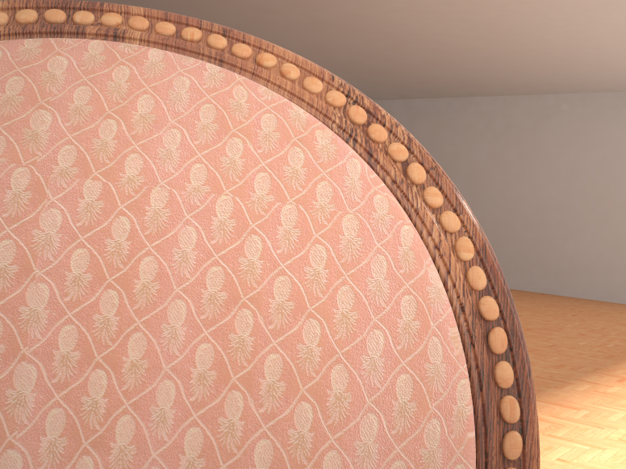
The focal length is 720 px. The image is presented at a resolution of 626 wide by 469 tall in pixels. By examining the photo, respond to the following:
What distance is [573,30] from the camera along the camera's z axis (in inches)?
399

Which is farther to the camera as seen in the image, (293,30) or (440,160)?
(440,160)

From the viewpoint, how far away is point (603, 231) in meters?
13.7

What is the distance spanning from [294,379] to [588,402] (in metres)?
4.26

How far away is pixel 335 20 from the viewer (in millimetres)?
10721

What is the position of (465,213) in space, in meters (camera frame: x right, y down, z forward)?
(0.07, -0.01, 0.31)

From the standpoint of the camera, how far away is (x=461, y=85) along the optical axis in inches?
564

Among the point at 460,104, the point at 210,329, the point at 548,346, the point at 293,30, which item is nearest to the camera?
the point at 210,329

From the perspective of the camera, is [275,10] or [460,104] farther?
[460,104]

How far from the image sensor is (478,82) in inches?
550

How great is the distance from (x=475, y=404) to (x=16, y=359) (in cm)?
18

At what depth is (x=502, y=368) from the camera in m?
0.30

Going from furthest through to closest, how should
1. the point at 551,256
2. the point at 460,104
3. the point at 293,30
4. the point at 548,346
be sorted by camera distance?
the point at 460,104 > the point at 551,256 > the point at 293,30 > the point at 548,346

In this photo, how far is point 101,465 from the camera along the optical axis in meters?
0.27

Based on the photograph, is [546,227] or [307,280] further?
[546,227]

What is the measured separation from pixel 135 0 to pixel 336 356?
11.3 m

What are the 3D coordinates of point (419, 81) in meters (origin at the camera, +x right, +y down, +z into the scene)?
(2.14, -3.09, 14.41)

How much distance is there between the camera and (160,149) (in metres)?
0.29

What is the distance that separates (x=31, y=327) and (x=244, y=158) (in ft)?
0.34

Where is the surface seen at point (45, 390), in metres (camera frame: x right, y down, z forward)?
(-0.10, 0.06, 0.27)

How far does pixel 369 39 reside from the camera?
11.6m

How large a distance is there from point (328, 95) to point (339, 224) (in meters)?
0.07

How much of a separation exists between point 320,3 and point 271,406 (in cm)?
1026
